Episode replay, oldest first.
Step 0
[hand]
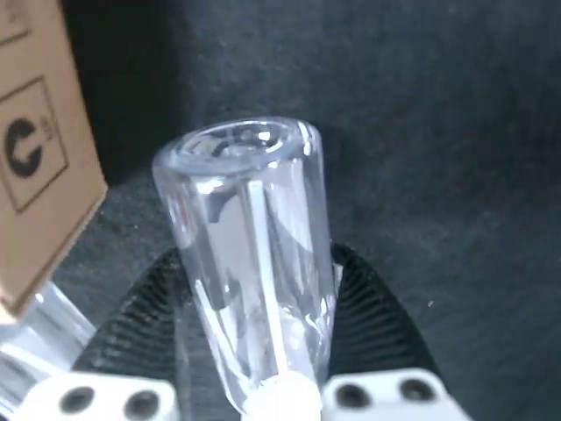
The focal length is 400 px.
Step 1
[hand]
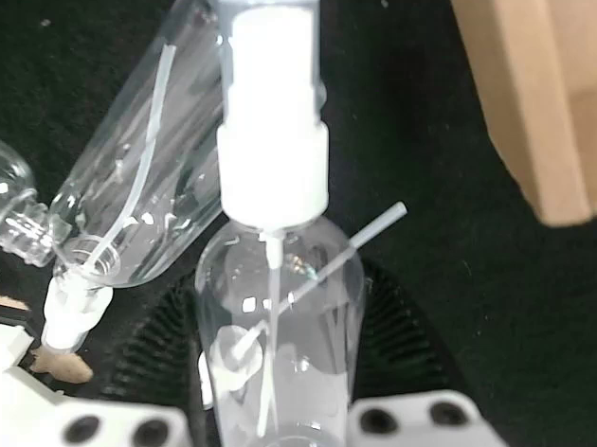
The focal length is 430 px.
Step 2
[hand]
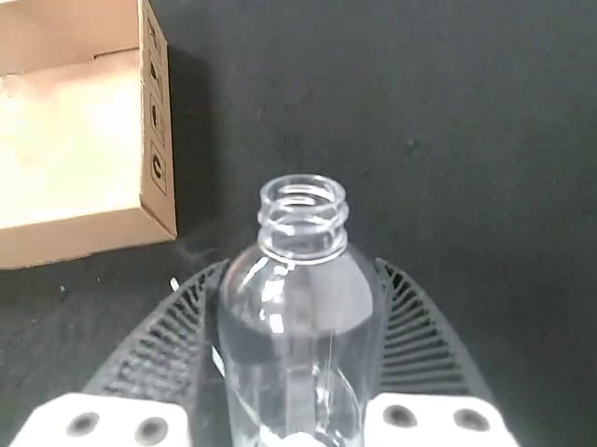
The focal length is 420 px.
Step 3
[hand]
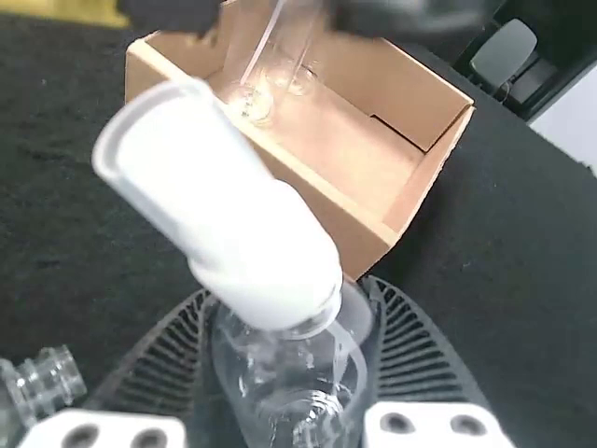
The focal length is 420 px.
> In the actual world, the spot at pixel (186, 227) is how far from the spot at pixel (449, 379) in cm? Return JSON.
{"result_cm": 6.1}
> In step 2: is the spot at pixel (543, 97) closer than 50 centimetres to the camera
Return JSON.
{"result": true}
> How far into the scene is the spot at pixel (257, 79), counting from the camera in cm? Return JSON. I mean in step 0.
{"result_cm": 10.4}
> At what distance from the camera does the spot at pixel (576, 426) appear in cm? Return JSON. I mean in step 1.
{"result_cm": 19.4}
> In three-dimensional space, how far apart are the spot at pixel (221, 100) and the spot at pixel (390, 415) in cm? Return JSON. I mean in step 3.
{"result_cm": 22.0}
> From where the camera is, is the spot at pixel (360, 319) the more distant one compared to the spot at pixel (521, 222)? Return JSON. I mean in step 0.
{"result": false}
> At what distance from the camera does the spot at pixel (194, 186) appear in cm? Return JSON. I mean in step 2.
{"result_cm": 25.8}
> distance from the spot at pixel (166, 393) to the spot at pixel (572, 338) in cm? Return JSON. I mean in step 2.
{"result_cm": 20.3}
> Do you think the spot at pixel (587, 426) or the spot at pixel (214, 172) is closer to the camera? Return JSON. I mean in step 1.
{"result": "spot at pixel (214, 172)"}
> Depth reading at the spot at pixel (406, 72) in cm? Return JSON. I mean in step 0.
{"result_cm": 10.1}
